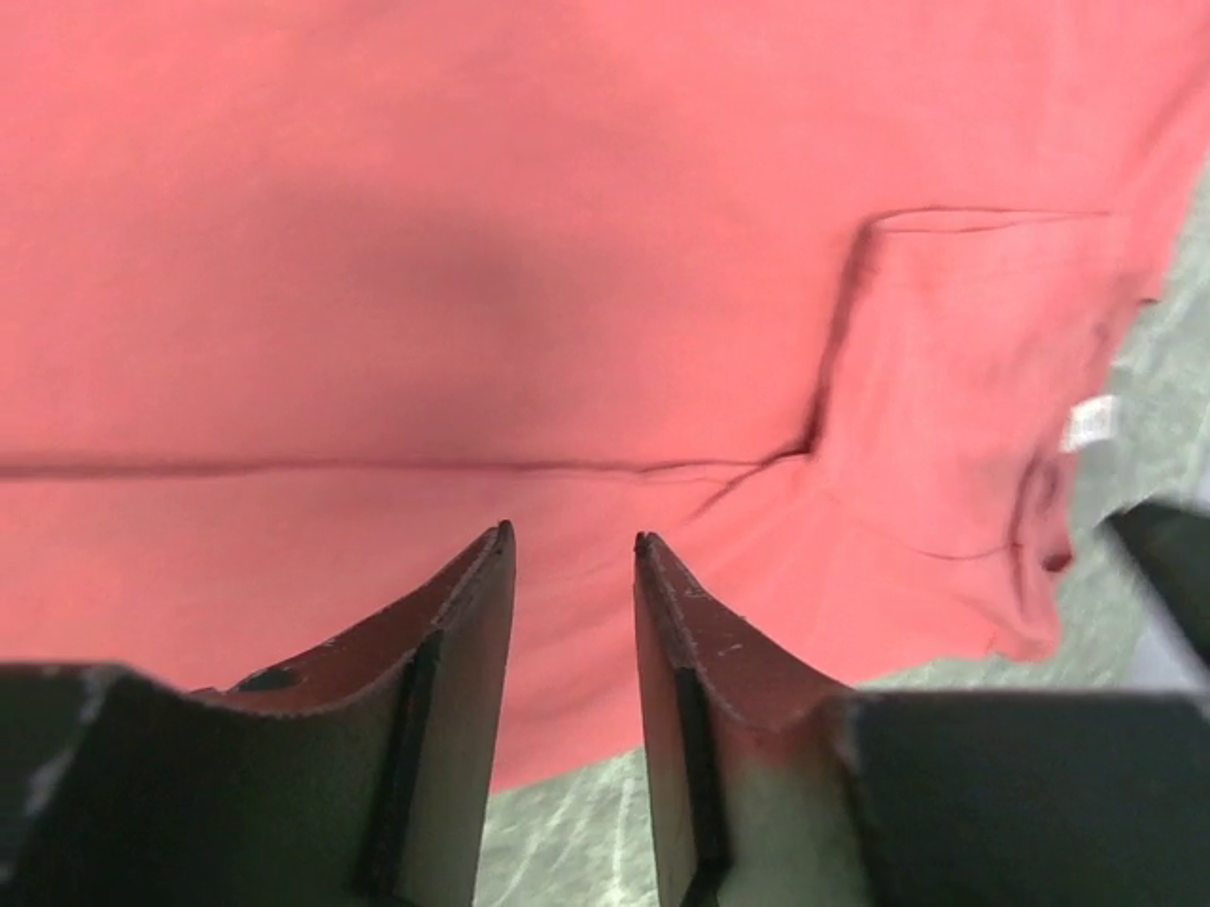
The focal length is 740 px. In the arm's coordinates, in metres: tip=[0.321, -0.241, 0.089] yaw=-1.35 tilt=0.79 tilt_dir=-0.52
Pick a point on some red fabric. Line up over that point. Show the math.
Red fabric: at (371, 282)
Where the gripper would land: (429, 447)
Error right in the image ≈ -0.013 m
Error up in the image ≈ 0.047 m
Image right, in the arm's axes = (cos(yaw), sin(yaw)) = (cos(-1.35), sin(-1.35)) = (0.219, -0.976)
Image up, in the arm's axes = (-sin(yaw), cos(yaw)) = (0.976, 0.219)
Move = error right × image right + error up × image up = -0.013 × (0.219, -0.976) + 0.047 × (0.976, 0.219) = (0.043, 0.023) m
Goal = tip + move = (0.321, -0.241) + (0.043, 0.023) = (0.364, -0.218) m
Distance to move = √(0.043² + 0.023²) = 0.049 m
Already lined up (within 0.02 m)? 0.049 ≥ 0.02, so no
